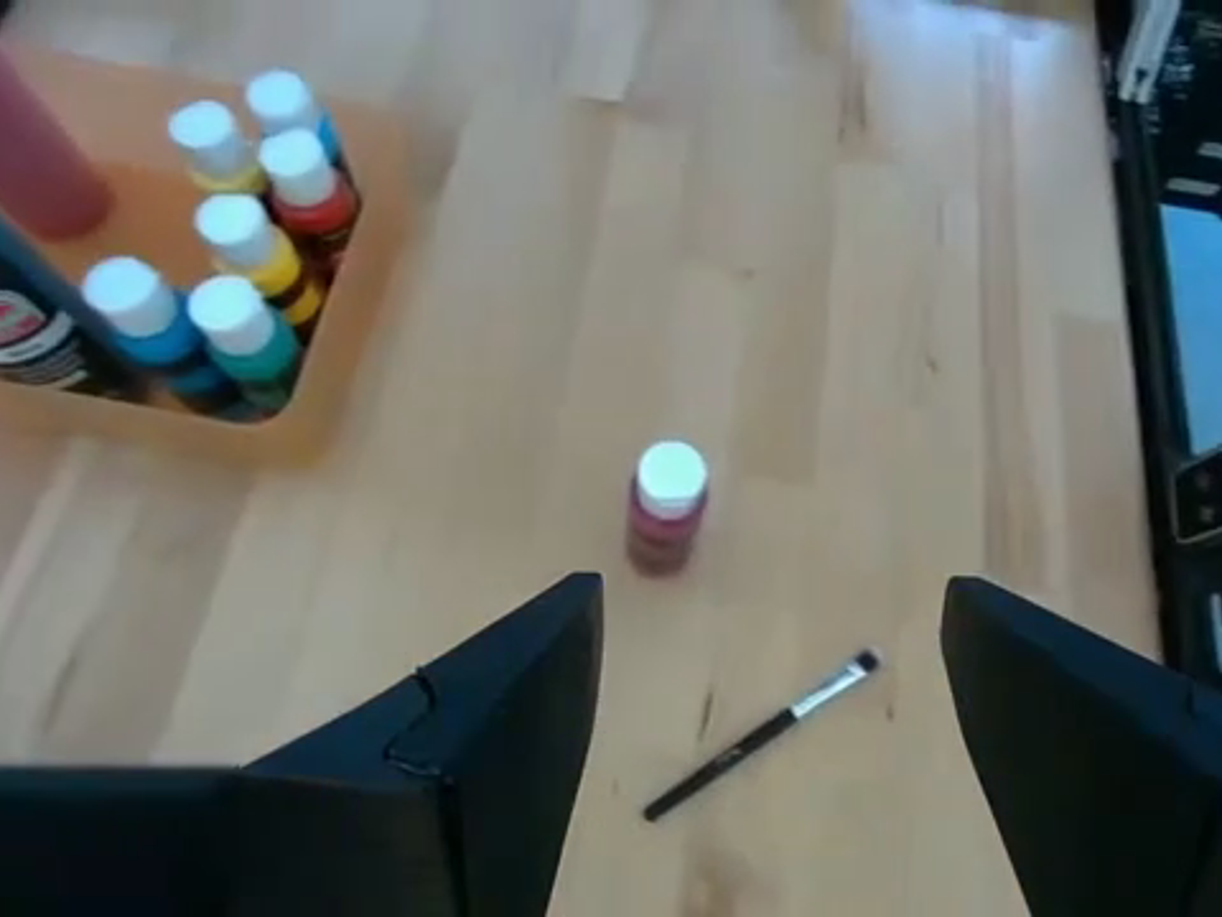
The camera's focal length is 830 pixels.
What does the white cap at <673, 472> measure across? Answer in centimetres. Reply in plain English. Just about 2.7 cm.
